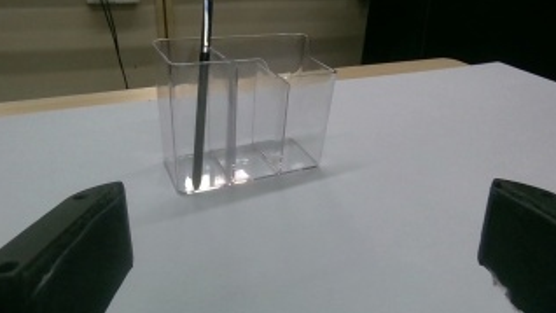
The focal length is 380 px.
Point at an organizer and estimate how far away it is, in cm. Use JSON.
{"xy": [271, 84], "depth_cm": 26.8}
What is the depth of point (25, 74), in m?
1.288
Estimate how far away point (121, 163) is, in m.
0.321
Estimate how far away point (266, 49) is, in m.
0.314
